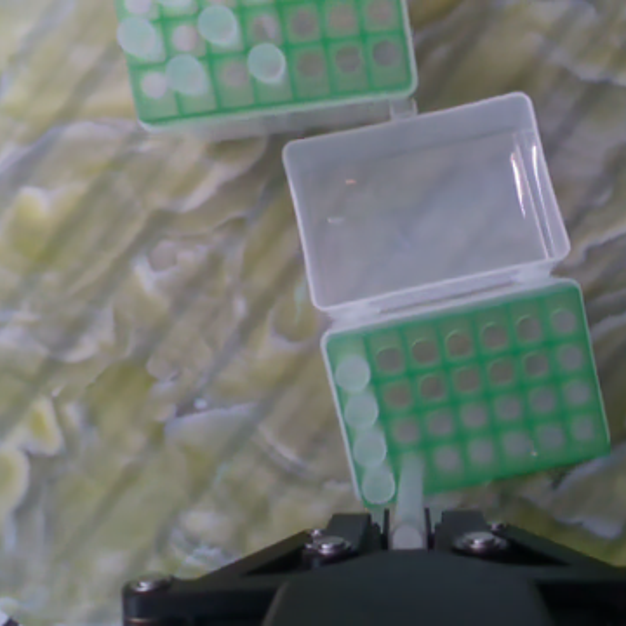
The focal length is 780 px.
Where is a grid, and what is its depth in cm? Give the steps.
Pixel: (228, 58)
Edges: (127, 62), (412, 62)
Size in pixels = 412 - 127 = 285 px
True size ~ 12.1 cm
Distance from the camera = focal length * true size / size in pixels = 780 * 12.1 / 285 = 33.1 cm
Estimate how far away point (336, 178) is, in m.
0.476
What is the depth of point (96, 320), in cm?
48.3
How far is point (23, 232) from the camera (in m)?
0.474
